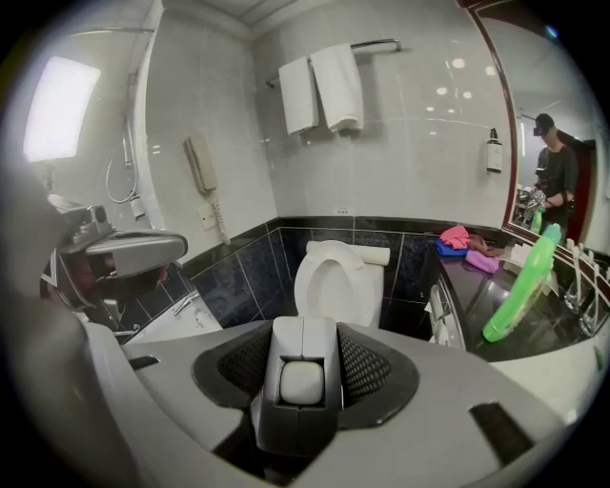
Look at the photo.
Input: Not the pixel distance, the real one: how far is the grey block at (303, 373) from the spot at (260, 155)?
Output: 85.7 cm
Input: Camera-wise, the spot at (268, 335) or the grey block at (303, 373), which is closer?
Output: The grey block at (303, 373)
Input: what's the real distance the spot at (368, 132) to the spot at (233, 213)
Output: 65.8 cm
Input: From the viewpoint of this shot, is the spot at (233, 213) under 27 cm away?
Output: No
Input: What's the range from the camera to the spot at (231, 241)?
Output: 59.7 cm
